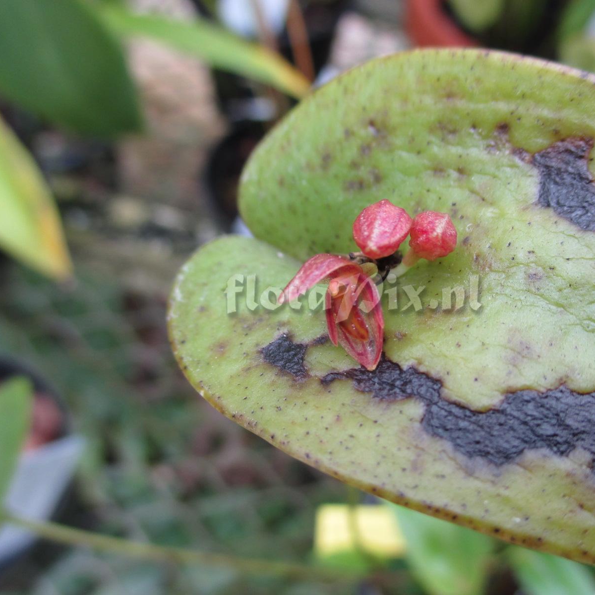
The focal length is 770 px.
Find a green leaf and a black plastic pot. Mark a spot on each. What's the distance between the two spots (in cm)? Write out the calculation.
Green leaf: at (212, 47), depth ≈ 21.7 cm
Black plastic pot: at (230, 169), depth ≈ 29.6 cm
Offset across the image ≈ 2.3 cm
Depth offset = 29.6 − 21.7 = 7.9 cm
Total distance = √(offset across the image² + depth offset²) = √(2.3² + 7.9²) = 8.2 cm
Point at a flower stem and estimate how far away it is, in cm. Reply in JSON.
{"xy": [176, 552], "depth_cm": 20.4}
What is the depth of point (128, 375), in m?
0.301
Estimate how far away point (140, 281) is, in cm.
32.5
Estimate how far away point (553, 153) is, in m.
0.121
